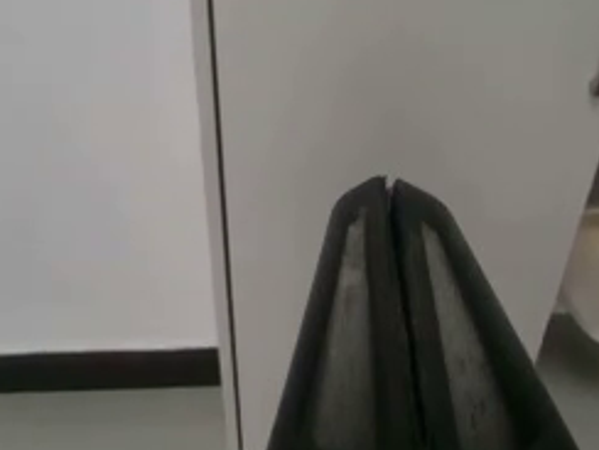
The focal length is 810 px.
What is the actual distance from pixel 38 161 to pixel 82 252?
0.462 ft

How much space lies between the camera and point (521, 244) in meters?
0.614

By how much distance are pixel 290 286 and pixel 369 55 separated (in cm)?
19.7

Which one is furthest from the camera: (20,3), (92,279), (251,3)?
(92,279)

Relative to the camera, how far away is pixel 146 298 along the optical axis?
106.2 cm

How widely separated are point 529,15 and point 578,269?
0.384 meters

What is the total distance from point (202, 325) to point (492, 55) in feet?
2.254

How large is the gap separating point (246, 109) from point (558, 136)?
215 millimetres

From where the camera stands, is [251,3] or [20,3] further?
[20,3]

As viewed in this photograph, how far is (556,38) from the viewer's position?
0.497m

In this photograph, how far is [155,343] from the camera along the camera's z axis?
111.6 centimetres

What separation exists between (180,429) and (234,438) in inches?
16.03

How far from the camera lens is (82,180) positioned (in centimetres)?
93.1

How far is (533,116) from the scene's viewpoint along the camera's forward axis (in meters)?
0.535

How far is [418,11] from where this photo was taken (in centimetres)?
47.8

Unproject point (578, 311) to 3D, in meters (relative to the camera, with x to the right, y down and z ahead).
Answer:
(0.267, 0.083, 0.763)

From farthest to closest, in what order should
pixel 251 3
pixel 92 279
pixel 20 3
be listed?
pixel 92 279 > pixel 20 3 > pixel 251 3

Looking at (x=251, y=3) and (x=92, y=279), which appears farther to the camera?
(x=92, y=279)

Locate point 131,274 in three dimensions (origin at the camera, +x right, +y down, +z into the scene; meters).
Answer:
(-0.215, 0.063, 1.031)

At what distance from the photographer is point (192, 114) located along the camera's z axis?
87.7 cm

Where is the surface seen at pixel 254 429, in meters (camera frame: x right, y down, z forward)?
(-0.041, 0.184, 0.722)

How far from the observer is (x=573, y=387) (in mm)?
993
